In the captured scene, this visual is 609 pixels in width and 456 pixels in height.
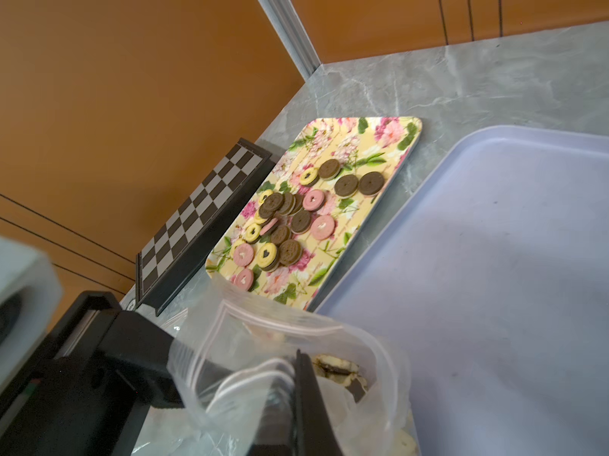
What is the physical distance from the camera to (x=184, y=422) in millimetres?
276

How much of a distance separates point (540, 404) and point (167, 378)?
200 mm

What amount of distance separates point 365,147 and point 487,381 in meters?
0.26

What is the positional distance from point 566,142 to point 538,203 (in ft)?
0.18

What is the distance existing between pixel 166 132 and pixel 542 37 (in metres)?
0.61

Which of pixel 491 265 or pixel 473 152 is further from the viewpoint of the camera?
pixel 473 152

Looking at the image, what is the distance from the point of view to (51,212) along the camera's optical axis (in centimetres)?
47.3

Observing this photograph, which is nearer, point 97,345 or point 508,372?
point 97,345

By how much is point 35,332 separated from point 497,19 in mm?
505

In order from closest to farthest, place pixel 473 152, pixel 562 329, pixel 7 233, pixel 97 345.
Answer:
1. pixel 97 345
2. pixel 562 329
3. pixel 473 152
4. pixel 7 233

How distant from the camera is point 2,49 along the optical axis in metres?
0.37

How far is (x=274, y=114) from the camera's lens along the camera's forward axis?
0.65 metres

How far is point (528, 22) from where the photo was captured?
0.32m

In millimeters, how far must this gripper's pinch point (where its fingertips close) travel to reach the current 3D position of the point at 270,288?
214

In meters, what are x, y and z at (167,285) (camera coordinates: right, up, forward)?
(-0.224, -0.087, 0.409)

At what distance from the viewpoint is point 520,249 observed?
0.19m

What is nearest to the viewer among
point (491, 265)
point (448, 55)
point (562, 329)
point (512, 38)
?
point (562, 329)

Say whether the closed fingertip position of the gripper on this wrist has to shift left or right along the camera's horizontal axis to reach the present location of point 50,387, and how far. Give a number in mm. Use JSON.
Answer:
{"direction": "left", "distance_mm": 97}

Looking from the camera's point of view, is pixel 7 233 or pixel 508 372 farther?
pixel 7 233

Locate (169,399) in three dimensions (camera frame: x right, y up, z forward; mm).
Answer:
(-72, -85, 135)

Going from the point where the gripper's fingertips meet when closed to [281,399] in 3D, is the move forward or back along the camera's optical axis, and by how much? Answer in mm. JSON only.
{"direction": "back", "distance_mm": 24}

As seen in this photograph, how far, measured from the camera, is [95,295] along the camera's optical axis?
132 millimetres

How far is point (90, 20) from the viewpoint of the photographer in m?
0.41

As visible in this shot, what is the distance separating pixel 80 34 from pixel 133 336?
1.809 ft

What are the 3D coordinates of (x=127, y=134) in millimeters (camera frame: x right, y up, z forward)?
(-357, 175, 497)

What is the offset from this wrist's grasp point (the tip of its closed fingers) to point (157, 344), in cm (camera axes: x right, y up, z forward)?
(-6.7, -0.3, 2.5)

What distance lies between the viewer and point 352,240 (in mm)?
265
